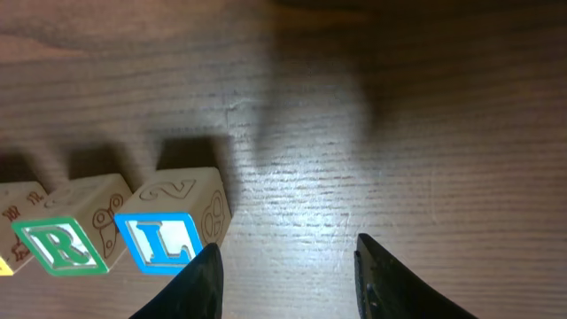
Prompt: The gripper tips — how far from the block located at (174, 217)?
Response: Roughly 3.9 cm

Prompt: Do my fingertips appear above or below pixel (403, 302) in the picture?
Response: Above

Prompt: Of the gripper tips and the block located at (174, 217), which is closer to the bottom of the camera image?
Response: The gripper tips

